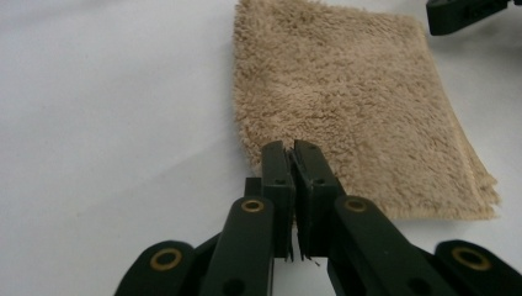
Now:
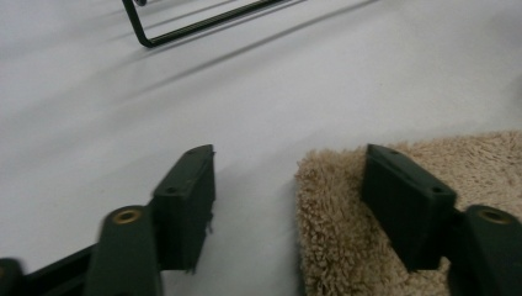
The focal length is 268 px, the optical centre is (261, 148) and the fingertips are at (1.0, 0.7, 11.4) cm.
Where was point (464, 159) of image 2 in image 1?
[365, 26]
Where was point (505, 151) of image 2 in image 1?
[396, 25]
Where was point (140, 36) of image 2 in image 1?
out of view
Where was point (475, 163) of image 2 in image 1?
[373, 31]
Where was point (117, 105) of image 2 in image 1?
out of view
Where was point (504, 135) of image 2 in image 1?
[399, 16]
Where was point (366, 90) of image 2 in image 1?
out of view
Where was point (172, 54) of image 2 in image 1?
out of view
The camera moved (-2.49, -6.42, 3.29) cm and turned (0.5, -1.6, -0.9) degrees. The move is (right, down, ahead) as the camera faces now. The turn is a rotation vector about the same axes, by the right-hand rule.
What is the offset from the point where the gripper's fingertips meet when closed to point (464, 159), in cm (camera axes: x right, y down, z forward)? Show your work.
In image 1: (365, 26)
Lens distortion: small
Corrected for the turn = (365, 26) rotated by (-0.5, 1.6, 0.9) degrees = (375, 29)
Disparity in y = 29 - 159 = -130 px
Pixels from centre = 29 - 148 = -119 px
Depth = (focal length * move down - pixels from centre * move ahead) / disparity = (268 * (-6.42) - (-119) * 3.29) / (-130) = (-1720.56 - (-391.51)) / (-130) = -1329.05 / (-130) = 10.2 cm
Right of the camera = (x - centre x) * depth / focal length = (464 - 261) * 10.2 / 268 = 7.7 cm
Down from the camera = (y - centre y) * depth / focal length = (159 - 148) * 10.2 / 268 = 0.4 cm
From the fingertips = (right, down, depth) - fingertips = (7.7, 0.4, 10.2) - (1.0, 0.7, 11.4) = (6.7, -0.3, -1.2) cm
Between the fingers? no
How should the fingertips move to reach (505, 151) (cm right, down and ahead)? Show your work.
In image 1: (396, 25)
Lens distortion: small
Corrected for the turn = (396, 25) rotated by (-0.5, 1.6, 0.9) degrees = (407, 28)
Disparity in y = 28 - 151 = -123 px
Pixels from centre = 28 - 148 = -120 px
Depth = (focal length * move down - pixels from centre * move ahead) / disparity = (268 * (-6.42) - (-120) * 3.29) / (-123) = (-1720.56 - (-394.8)) / (-123) = -1325.76 / (-123) = 10.8 cm
Right of the camera = (x - centre x) * depth / focal length = (505 - 261) * 10.8 / 268 = 9.8 cm
Down from the camera = (y - centre y) * depth / focal length = (151 - 148) * 10.8 / 268 = 0.1 cm
From the fingertips = (right, down, depth) - fingertips = (9.8, 0.1, 10.8) - (1.0, 0.7, 11.4) = (8.8, -0.6, -0.6) cm
Between the fingers? no
